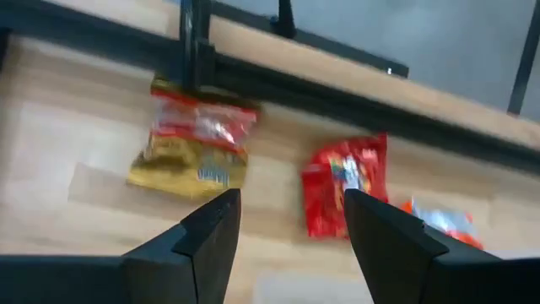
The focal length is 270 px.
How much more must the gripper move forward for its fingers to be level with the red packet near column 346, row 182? 0.080 m
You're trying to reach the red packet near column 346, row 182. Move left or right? Right
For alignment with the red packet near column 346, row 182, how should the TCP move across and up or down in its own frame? 0.043 m right, 0.030 m down
